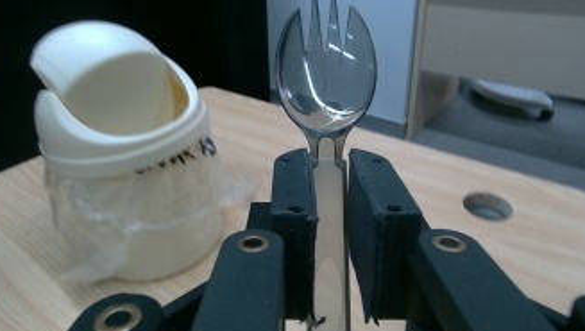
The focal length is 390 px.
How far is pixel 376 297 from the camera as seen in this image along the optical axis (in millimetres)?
75

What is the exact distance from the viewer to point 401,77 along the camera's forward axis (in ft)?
5.236

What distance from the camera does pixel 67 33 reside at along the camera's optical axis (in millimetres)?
299

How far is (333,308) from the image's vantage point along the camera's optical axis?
0.080 m

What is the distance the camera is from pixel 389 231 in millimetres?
71

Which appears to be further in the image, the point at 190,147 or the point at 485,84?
the point at 485,84

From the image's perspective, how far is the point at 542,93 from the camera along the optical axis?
1.749 metres

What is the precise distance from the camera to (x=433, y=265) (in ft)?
0.199

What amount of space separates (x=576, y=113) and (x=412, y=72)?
89.2cm

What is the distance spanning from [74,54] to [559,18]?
139.1cm

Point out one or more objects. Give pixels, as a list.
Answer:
- clear spork (326,77)

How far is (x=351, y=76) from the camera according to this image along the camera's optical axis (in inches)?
3.85

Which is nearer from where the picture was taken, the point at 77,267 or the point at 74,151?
the point at 74,151

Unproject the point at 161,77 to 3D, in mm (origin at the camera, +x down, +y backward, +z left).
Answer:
(-75, -330, 111)

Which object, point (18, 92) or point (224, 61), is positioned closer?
point (18, 92)

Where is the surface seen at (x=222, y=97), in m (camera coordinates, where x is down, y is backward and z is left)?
(-0.125, -0.713, 0.128)

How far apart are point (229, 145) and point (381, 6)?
3.909ft

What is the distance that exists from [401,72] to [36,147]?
1414 millimetres
